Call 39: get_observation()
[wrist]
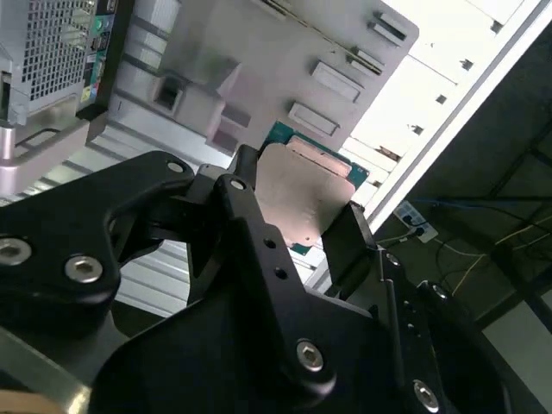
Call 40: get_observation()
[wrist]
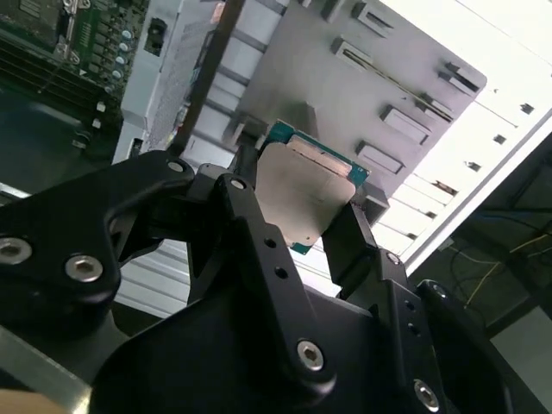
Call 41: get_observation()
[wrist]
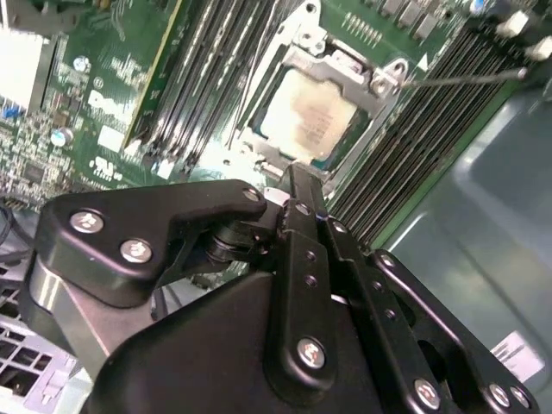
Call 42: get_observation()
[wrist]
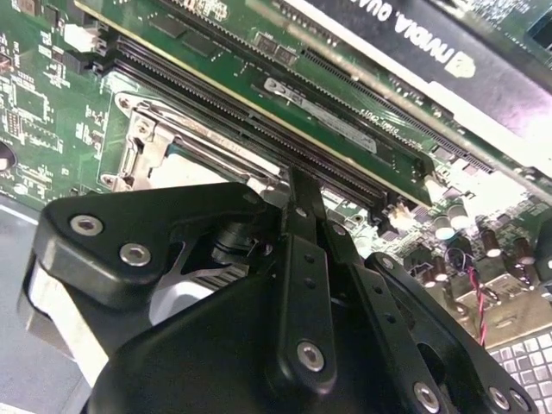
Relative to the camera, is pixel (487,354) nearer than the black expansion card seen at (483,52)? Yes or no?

no

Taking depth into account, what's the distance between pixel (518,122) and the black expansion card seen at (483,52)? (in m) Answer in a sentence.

Between pixel (518,122) and the black expansion card seen at (483,52), the distance is 0.015 meters.

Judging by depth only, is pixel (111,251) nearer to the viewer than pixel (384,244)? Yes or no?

yes

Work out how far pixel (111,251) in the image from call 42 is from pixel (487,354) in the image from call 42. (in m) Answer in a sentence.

The 3D distance between pixel (111,251) in the image from call 42 and pixel (487,354) in the image from call 42 comes to 0.100 meters.

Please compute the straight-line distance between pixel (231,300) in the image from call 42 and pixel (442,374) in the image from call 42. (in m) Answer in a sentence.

Measured in 3D, the distance from pixel (231,300) in the image from call 42 to pixel (442,374) in the image from call 42 is 0.063 meters.

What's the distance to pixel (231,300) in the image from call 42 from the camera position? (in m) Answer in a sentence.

Pixel (231,300) in the image from call 42 appears at a camera distance of 0.078 meters.

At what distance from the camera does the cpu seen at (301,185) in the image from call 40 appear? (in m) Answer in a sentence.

The camera sees the cpu seen at (301,185) in the image from call 40 at a depth of 0.146 meters.

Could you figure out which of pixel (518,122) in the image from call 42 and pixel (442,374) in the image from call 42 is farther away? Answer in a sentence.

Between pixel (442,374) in the image from call 42 and pixel (518,122) in the image from call 42, the one that lies farther from the camera is pixel (442,374) in the image from call 42.

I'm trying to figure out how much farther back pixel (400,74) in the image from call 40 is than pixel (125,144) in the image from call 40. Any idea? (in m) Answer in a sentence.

Relative to the camera, pixel (400,74) in the image from call 40 is deeper than pixel (125,144) in the image from call 40 by 0.106 meters.

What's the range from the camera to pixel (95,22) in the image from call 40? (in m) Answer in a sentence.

Along the camera's viewing axis, pixel (95,22) in the image from call 40 is 0.329 meters out.

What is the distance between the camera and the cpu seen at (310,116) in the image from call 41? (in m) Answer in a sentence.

The distance from the camera to the cpu seen at (310,116) in the image from call 41 is 0.188 meters.

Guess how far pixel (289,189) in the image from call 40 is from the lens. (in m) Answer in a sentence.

The camera sees pixel (289,189) in the image from call 40 at a depth of 0.147 meters.

